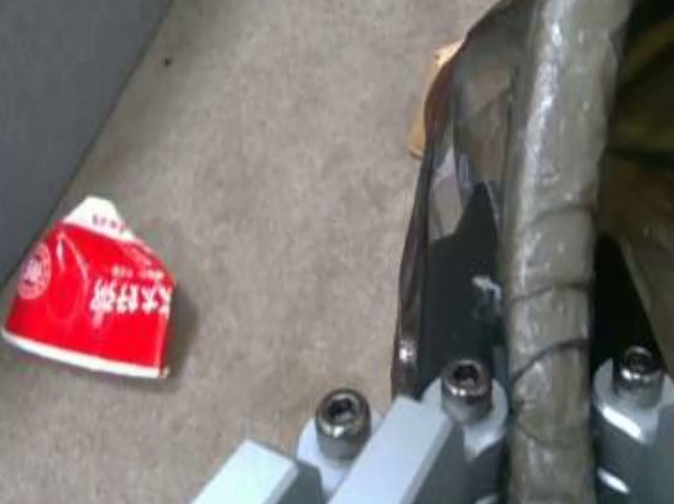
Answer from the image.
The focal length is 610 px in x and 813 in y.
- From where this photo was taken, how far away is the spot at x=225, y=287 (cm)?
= 56.7
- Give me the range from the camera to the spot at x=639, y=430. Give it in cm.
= 8.8
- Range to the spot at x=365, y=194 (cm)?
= 59.4
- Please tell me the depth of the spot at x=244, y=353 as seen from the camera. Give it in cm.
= 52.8
